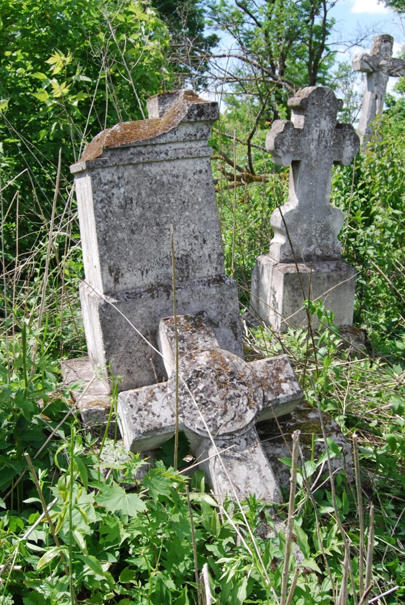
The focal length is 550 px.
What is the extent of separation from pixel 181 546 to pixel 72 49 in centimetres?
351

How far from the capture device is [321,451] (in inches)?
79.8

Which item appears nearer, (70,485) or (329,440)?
(70,485)

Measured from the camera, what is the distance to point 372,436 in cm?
240

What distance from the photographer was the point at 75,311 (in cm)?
317

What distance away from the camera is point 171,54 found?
7.40 m

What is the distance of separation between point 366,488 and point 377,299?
2509 millimetres

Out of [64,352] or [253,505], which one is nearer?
[253,505]

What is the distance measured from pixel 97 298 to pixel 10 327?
3.33 feet

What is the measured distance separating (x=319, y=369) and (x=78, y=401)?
44.9 inches

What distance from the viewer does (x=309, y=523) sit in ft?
6.15

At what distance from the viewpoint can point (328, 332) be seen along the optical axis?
2.70 meters

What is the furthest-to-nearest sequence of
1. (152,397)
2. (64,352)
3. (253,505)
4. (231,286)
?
(64,352) > (231,286) > (152,397) > (253,505)

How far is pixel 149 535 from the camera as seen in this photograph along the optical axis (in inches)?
60.7

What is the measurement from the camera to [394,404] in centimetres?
230

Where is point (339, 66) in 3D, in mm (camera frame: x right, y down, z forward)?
(4835, -8339, 19335)

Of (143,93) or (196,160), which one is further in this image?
(143,93)

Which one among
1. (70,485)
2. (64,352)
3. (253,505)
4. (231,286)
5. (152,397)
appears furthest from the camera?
(64,352)

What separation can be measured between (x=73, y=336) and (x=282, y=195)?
308 centimetres

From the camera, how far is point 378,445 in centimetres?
235

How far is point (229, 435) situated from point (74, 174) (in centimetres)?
136

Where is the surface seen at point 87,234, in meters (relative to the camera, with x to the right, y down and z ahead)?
(-0.49, -0.29, 2.32)

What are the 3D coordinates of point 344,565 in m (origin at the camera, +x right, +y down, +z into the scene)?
(0.23, 0.43, 0.93)
